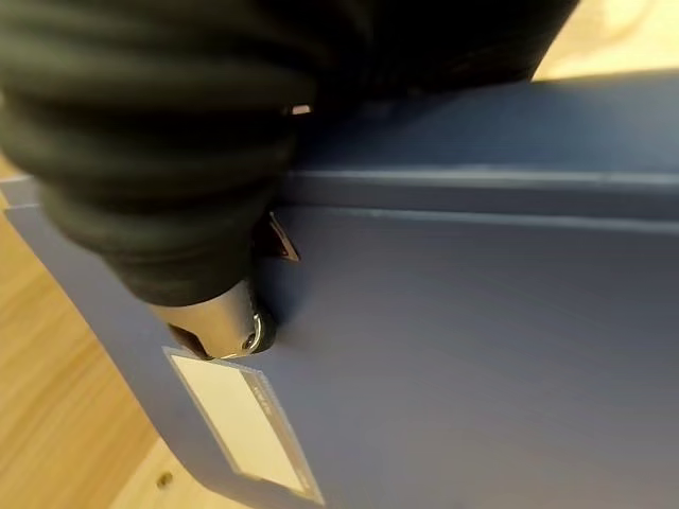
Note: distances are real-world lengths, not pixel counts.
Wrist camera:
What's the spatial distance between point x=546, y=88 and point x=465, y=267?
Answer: 4.1cm.
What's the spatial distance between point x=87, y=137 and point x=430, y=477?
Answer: 13.8cm.
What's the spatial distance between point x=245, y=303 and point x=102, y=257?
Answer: 3.3cm.
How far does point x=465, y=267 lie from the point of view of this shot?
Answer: 7.3cm.
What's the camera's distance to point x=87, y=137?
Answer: 5.2cm.
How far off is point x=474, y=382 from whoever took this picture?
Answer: 8.7cm.
